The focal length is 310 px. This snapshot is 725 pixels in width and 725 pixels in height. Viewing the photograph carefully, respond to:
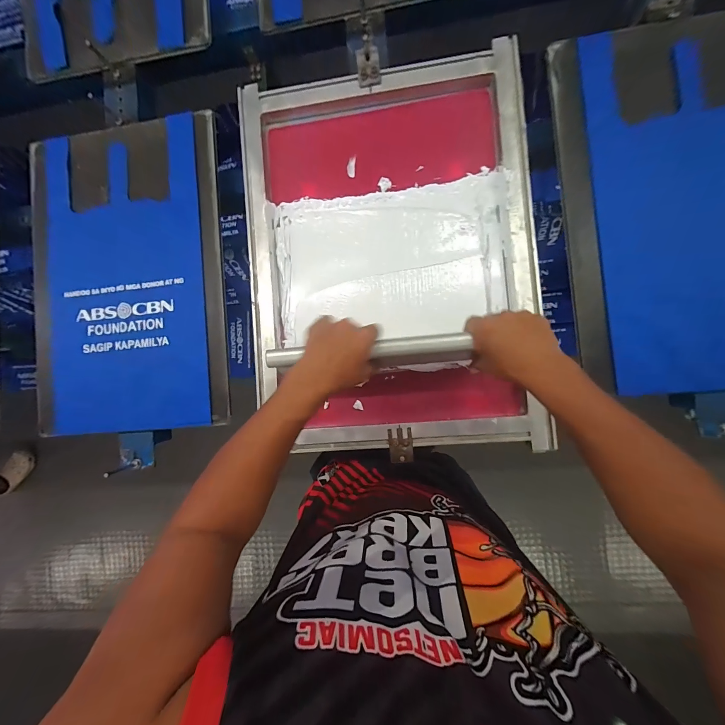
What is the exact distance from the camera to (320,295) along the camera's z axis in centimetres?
55.4

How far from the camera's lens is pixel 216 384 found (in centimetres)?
56.7

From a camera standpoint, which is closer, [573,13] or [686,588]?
[686,588]

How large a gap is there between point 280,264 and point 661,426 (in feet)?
2.398

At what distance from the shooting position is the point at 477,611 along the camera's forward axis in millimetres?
230

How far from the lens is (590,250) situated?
0.498 meters

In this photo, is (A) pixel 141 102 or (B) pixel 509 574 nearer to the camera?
(B) pixel 509 574

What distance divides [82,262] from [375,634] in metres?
0.804

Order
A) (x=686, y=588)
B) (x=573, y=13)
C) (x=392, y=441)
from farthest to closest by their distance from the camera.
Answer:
(x=573, y=13) → (x=392, y=441) → (x=686, y=588)

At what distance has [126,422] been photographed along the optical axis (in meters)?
0.591

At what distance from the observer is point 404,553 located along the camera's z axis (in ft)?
0.938

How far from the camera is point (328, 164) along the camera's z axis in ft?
1.826

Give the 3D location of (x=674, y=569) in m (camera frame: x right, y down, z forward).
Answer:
(0.255, 0.169, 0.251)

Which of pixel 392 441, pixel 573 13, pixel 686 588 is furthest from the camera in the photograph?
pixel 573 13

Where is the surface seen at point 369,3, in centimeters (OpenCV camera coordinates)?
(1.3, -64.6, 55.3)

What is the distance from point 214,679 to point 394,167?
2.150ft

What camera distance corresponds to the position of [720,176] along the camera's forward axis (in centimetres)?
50.0

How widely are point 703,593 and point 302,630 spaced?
0.295 meters

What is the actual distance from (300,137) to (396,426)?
542mm

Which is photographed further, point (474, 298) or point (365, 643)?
point (474, 298)

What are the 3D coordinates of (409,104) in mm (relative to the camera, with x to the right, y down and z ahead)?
(82, -449, 535)

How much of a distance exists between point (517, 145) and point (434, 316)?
303 mm

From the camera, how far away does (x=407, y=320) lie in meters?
0.531
